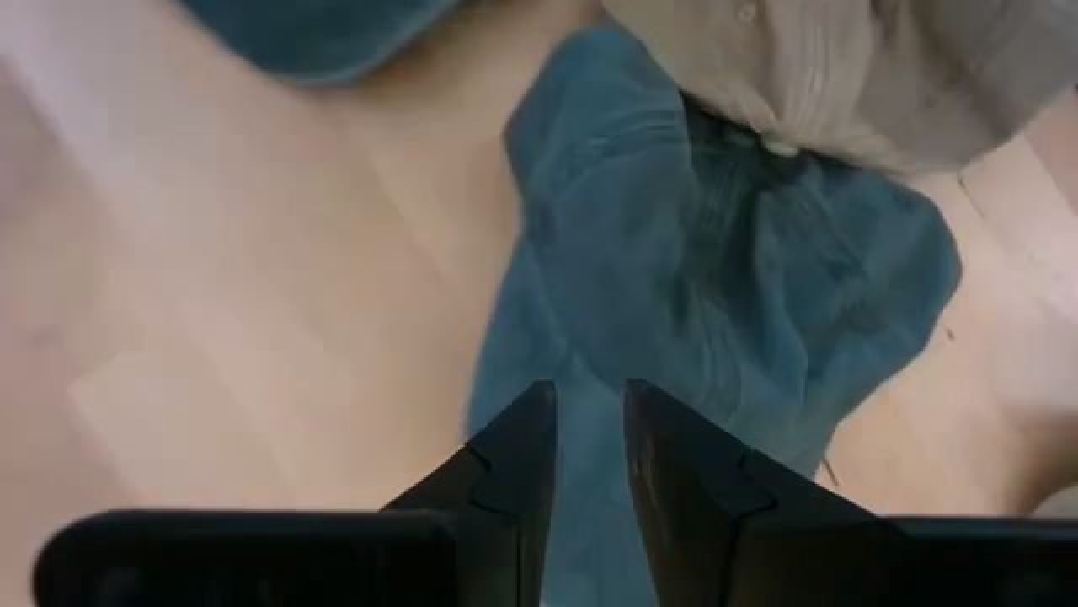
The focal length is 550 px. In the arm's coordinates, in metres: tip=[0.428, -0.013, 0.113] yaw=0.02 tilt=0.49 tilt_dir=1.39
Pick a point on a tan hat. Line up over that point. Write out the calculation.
Tan hat: pixel (896, 85)
Spot straight below the gripper: (540, 392)
Error right in the image ~ 0.165 m
Error up in the image ~ 0.139 m
Image right, in the arm's axes = (cos(yaw), sin(yaw)) = (cos(0.02), sin(0.02)) = (1.000, 0.020)
Image up, in the arm's axes = (-sin(yaw), cos(yaw)) = (-0.020, 1.000)
Move = error right * image right + error up * image up = 0.165 * (1.000, 0.020) + 0.139 * (-0.020, 1.000) = (0.162, 0.142) m
Goal = tip + move = (0.428, -0.013) + (0.162, 0.142) = (0.590, 0.129) m
Distance to move = sqrt(0.162**2 + 0.142**2) = 0.215 m
Already lined up (within 0.02 m)? 0.215 >= 0.02, so no
